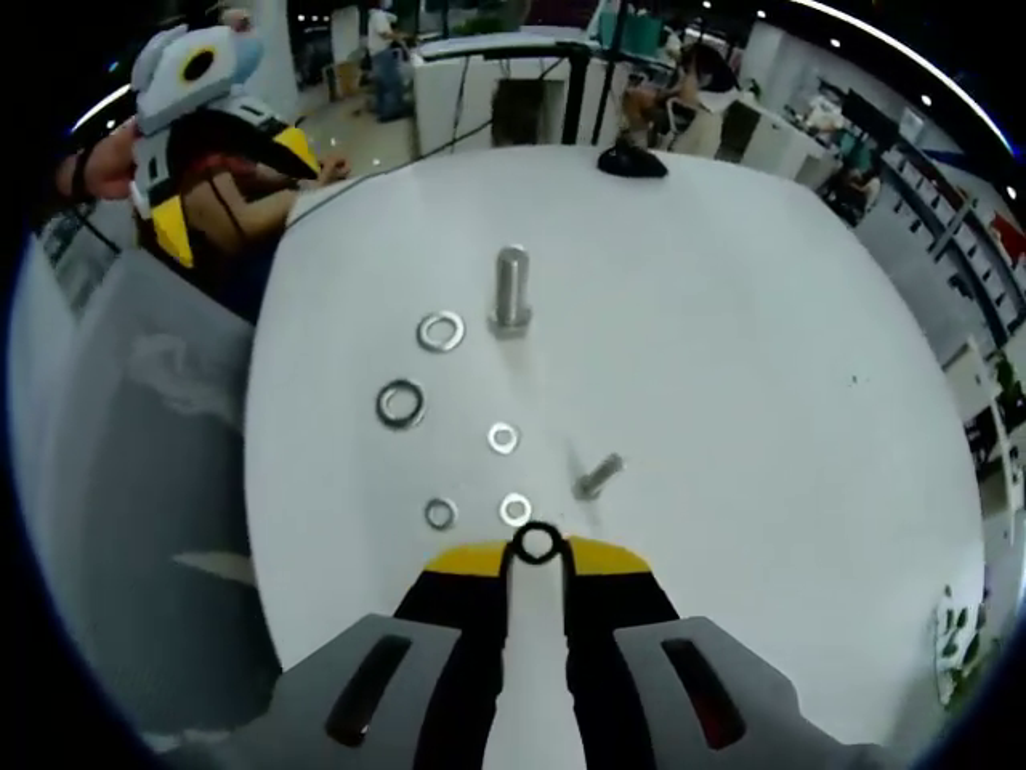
1. In cm, what is the displacement from the camera's optical center to the small bolt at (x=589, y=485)? Use the axes x right, y up, z forward.
(3.6, -5.2, 18.2)
2. Tell me the x, y and z of the small washer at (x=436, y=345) as seen from the camera, in cm, with x right, y up, z forward.
(-6.3, 3.3, 23.9)
